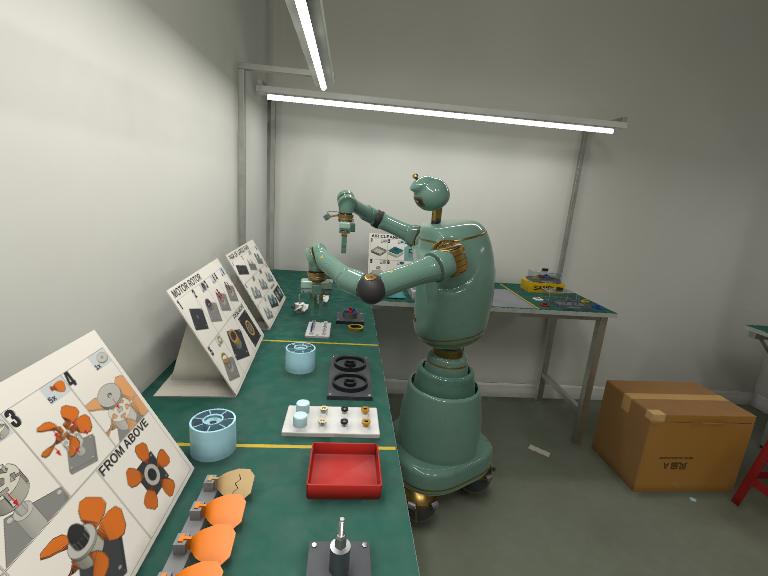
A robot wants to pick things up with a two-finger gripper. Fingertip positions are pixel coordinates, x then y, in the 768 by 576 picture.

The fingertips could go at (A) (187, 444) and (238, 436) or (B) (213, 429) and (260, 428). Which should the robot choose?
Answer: A

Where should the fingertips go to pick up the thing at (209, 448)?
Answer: [[187, 437], [237, 429]]

